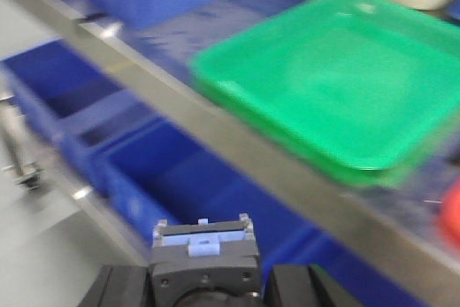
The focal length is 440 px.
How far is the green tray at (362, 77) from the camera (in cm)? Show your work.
Physical size: about 25.5 cm
Endpoints: (273, 18), (446, 132)
Size in the image = sqrt((446 - 273)^2 + (132 - 18)^2) = 207 px
Depth = focal length * physical size / size in the image = 440 * 25.5 / 207 = 54.2 cm
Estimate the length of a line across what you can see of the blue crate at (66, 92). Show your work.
Physical size: about 24.2 cm
Endpoints: (42, 45), (84, 125)
Size in the image = sqrt((84 - 42)^2 + (125 - 45)^2) = 90 px
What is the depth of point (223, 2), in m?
0.678
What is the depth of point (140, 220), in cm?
92.1
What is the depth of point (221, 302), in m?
0.101
